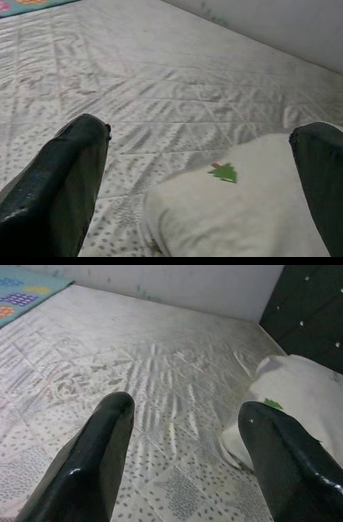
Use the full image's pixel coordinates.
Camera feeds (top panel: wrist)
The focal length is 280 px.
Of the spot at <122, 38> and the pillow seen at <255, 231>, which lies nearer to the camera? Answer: the pillow seen at <255, 231>
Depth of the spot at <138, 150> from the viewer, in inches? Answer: 22.9 inches
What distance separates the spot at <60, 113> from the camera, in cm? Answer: 60.9 centimetres
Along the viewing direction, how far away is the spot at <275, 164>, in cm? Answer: 42.4 centimetres
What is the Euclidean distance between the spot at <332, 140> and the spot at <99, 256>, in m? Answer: 0.403 metres
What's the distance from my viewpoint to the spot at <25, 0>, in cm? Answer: 100.1 centimetres
